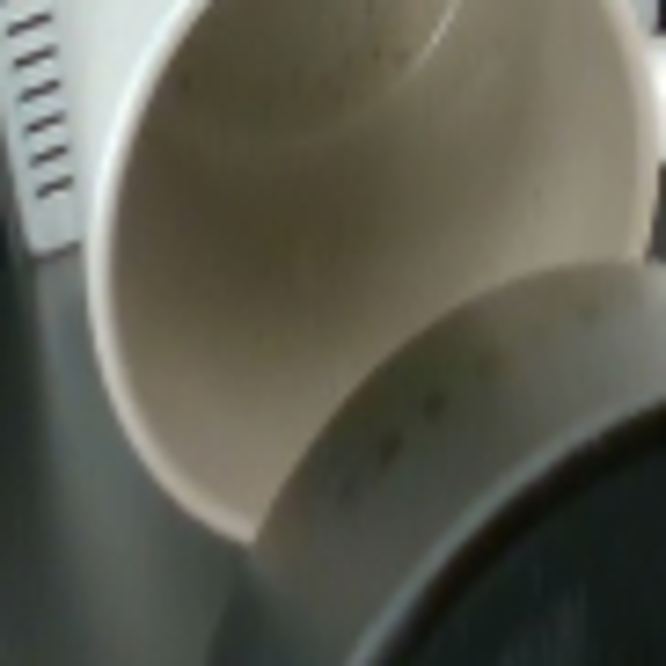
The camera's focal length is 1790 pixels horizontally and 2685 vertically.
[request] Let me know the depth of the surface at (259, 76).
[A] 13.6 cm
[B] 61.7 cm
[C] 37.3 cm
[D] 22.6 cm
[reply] [C] 37.3 cm
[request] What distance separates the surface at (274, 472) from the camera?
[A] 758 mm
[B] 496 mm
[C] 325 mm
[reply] [C] 325 mm
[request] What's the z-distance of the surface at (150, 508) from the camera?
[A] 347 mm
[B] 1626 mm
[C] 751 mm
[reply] [A] 347 mm
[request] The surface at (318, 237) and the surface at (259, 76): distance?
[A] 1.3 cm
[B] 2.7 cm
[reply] [B] 2.7 cm
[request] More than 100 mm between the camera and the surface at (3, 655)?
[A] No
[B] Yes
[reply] [B] Yes
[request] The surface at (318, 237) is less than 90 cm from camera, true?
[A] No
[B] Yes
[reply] [B] Yes
